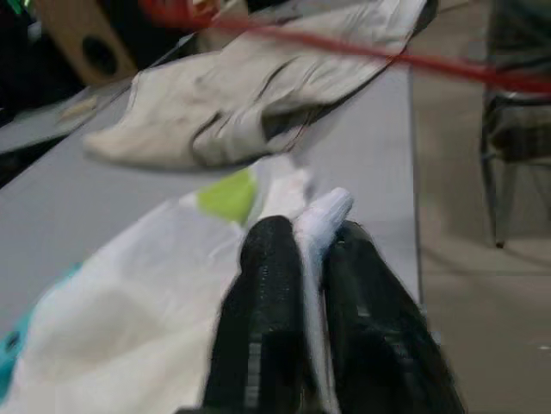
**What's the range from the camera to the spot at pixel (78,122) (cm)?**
80.0 cm

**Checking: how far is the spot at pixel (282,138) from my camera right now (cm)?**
37.2 cm

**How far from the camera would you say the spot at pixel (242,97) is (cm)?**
46.9 cm

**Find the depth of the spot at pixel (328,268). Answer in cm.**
7.5 cm

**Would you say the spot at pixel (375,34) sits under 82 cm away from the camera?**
yep

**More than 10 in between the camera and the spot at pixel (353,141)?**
yep

